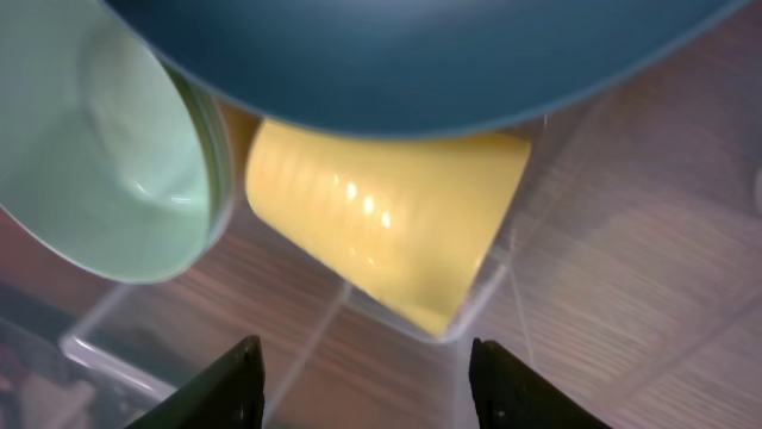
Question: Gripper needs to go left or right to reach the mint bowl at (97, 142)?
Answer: Left.

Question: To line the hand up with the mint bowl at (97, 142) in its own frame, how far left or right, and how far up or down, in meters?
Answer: Left 0.147 meters, then up 0.022 meters.

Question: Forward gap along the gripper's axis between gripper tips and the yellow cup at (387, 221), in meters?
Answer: 0.033 meters.

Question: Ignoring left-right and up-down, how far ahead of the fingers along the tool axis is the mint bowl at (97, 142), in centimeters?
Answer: 12.4 centimeters.

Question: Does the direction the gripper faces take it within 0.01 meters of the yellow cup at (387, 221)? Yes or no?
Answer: No.

